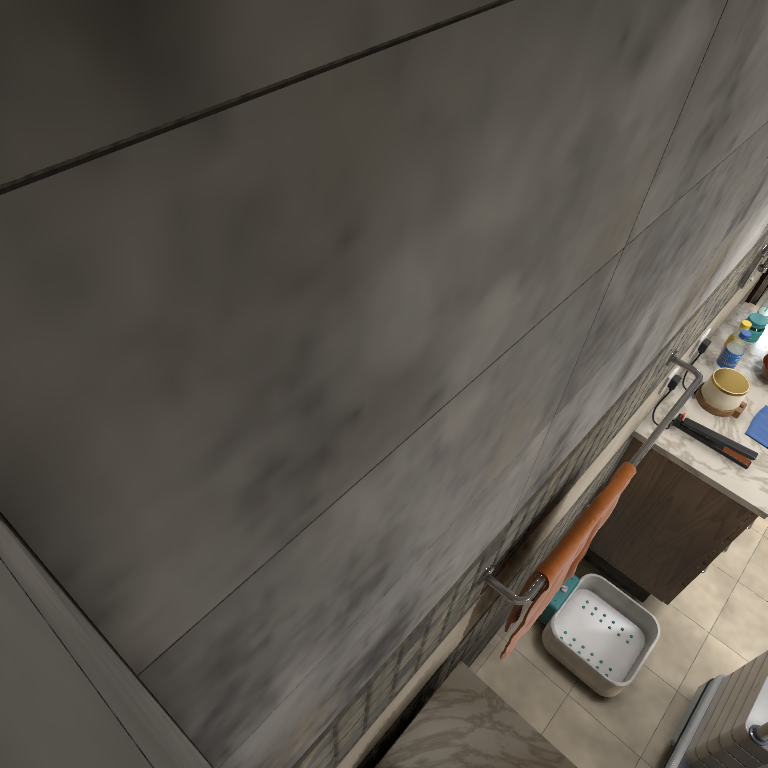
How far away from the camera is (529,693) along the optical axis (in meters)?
2.31

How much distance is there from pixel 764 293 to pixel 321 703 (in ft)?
13.62

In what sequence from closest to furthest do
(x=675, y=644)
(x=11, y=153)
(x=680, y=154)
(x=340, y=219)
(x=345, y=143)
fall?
1. (x=11, y=153)
2. (x=345, y=143)
3. (x=340, y=219)
4. (x=680, y=154)
5. (x=675, y=644)

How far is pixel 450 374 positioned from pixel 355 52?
0.28 m

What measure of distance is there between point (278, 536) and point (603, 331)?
0.58m

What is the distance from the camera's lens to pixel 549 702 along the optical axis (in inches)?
90.38

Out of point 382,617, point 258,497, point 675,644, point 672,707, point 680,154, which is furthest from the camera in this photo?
point 675,644

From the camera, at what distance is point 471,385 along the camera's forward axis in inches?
20.94

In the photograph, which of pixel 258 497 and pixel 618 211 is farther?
pixel 618 211

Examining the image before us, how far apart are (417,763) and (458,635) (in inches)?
11.36

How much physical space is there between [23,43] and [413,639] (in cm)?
101.7

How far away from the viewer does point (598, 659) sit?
237.7 cm

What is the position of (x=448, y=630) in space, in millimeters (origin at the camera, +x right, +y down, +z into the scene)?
(135, 516, 1291)

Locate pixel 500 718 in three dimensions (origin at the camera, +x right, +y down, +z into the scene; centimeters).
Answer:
(27.7, 79.7, 146.9)

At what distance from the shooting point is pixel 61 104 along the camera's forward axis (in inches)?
6.26

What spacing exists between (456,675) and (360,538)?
117.4 centimetres

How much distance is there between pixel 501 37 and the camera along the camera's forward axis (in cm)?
28.7

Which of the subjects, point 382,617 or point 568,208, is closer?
point 568,208

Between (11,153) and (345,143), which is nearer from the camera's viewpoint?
(11,153)

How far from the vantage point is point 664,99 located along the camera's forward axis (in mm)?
504

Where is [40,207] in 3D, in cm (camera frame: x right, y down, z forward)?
(-9.4, -4.8, 16.9)

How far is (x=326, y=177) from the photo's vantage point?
25.0cm

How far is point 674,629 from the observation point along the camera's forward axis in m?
2.50
